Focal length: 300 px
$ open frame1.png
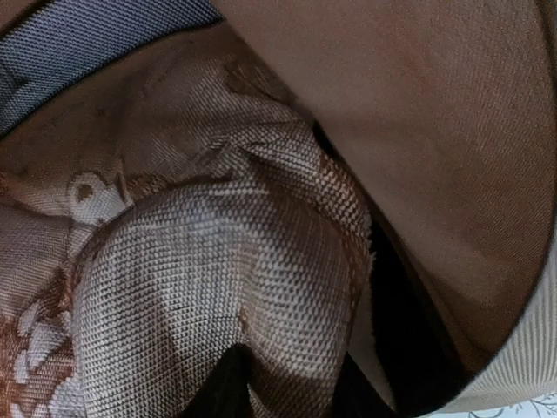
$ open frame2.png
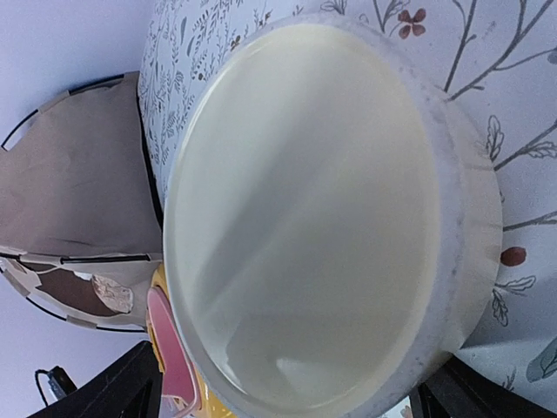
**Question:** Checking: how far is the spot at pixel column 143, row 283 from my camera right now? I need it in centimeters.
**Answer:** The depth of the spot at pixel column 143, row 283 is 39.7 cm.

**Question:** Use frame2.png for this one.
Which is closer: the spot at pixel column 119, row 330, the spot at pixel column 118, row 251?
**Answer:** Of the two, the spot at pixel column 119, row 330 and the spot at pixel column 118, row 251, the one nearest the camera is the spot at pixel column 118, row 251.

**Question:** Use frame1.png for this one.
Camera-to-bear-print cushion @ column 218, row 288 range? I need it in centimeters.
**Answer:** The bear-print cushion @ column 218, row 288 appears at a camera distance of 8.1 cm.

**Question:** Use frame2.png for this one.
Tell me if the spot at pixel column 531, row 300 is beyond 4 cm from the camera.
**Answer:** yes

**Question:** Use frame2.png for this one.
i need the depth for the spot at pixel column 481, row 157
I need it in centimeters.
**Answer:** The depth at the spot at pixel column 481, row 157 is 6.8 cm.

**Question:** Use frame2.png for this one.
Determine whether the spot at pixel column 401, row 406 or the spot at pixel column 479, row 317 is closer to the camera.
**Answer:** For the spot at pixel column 401, row 406 versus the spot at pixel column 479, row 317, closer to the camera is the spot at pixel column 479, row 317.

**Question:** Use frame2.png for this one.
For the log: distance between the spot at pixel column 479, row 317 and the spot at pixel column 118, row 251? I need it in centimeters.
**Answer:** Measured point to point, the spot at pixel column 479, row 317 and the spot at pixel column 118, row 251 are 36.3 cm apart.

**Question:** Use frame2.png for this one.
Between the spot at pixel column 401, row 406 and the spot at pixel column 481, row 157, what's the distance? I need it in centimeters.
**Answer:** The segment joining the spot at pixel column 401, row 406 and the spot at pixel column 481, row 157 has a length of 10.4 cm.

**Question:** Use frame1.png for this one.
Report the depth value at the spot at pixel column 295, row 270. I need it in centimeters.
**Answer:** Along the camera's viewing axis, the spot at pixel column 295, row 270 is 7.2 cm out.

